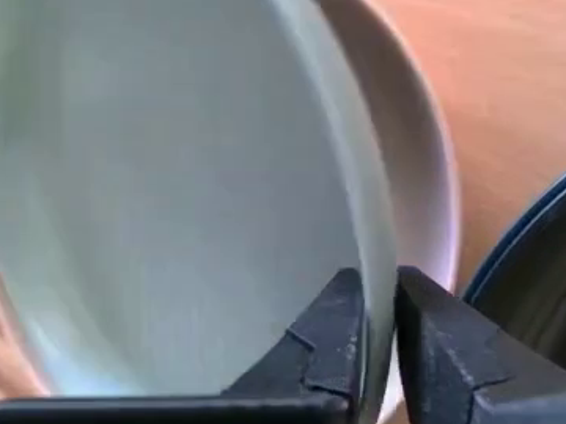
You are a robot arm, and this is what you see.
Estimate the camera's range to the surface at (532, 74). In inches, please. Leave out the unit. 5.8
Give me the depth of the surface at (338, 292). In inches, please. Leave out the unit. 3.5
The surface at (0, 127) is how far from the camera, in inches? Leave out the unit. 7.0
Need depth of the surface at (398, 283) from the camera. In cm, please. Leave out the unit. 9.3
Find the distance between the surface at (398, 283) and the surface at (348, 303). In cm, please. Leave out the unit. 1.4
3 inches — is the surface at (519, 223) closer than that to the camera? No.
